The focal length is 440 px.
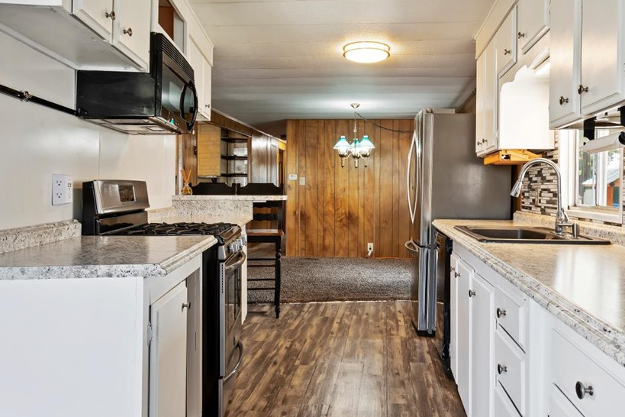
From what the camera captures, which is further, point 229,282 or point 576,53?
point 229,282

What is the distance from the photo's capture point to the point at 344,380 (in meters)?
2.66

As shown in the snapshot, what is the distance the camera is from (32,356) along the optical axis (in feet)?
4.46

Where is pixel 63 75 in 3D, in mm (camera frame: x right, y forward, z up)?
(-1068, 2018, 581)

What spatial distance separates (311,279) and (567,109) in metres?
4.12

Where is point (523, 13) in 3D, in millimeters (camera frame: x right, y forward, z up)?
(1047, 2009, 968)

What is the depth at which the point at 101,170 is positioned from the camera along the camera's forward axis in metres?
2.38

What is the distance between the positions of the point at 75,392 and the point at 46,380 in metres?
0.09

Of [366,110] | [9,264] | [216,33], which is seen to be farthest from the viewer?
[366,110]

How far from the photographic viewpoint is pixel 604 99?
4.23 ft

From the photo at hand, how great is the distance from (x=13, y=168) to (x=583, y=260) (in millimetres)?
2026

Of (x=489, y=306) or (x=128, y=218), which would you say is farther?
(x=128, y=218)

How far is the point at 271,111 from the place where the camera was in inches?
249

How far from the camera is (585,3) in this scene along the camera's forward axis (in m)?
1.39

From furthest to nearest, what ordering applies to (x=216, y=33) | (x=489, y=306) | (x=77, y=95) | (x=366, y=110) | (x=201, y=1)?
(x=366, y=110)
(x=216, y=33)
(x=201, y=1)
(x=77, y=95)
(x=489, y=306)

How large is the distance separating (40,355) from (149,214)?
1.80m

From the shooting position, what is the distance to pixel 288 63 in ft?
12.7

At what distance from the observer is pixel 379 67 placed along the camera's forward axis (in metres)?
3.90

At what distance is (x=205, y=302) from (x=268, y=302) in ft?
7.80

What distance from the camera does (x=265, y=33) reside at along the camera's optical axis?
317cm

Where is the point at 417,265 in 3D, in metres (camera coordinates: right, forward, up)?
(0.88, 3.57, -0.47)

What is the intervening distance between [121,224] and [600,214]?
237 centimetres
